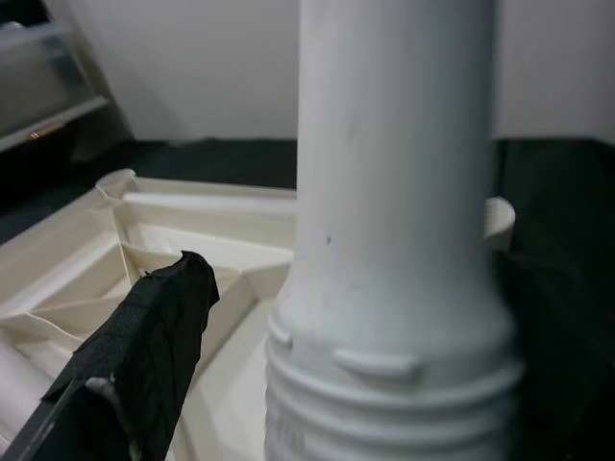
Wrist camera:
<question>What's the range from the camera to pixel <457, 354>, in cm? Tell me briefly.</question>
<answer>Maybe 6.2 centimeters.</answer>
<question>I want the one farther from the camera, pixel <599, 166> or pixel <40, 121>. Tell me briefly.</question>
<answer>My answer is pixel <40, 121>.</answer>
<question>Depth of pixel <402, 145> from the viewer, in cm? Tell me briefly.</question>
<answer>6.1 centimeters from the camera.</answer>
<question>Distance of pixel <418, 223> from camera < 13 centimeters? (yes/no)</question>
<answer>yes</answer>
